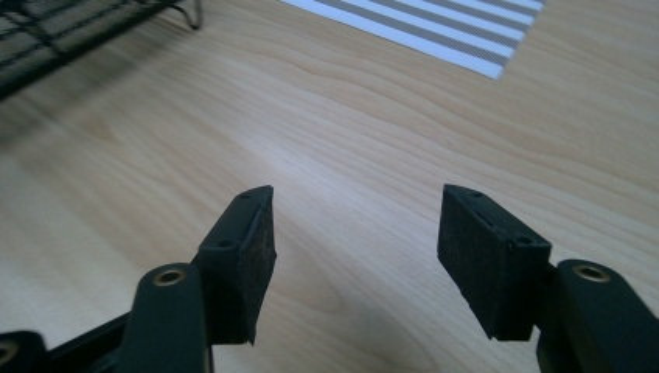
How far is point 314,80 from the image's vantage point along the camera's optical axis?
0.210 m

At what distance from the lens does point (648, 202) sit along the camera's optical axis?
161mm

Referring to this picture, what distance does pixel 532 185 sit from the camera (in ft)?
0.546

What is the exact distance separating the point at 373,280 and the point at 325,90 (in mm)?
118

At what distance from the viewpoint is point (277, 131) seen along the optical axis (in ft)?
0.615

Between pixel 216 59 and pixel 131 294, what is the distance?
154 mm

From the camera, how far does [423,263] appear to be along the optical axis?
145 millimetres

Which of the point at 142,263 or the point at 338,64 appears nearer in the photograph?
the point at 142,263

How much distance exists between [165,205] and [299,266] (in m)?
0.072

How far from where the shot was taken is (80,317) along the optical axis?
0.133 meters

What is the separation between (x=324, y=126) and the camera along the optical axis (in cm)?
18.9

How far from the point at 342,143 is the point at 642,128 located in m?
0.167

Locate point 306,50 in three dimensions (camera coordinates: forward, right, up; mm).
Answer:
(227, -15, 91)

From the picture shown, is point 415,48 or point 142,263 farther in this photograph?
point 415,48

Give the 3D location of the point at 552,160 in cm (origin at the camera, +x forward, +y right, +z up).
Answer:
(17.5, 11.6, 1.3)

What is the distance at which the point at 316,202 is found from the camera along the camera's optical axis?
6.37 inches

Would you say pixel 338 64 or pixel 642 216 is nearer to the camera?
pixel 642 216

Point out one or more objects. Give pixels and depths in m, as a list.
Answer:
- placemat [435, 24]: 0.243 m
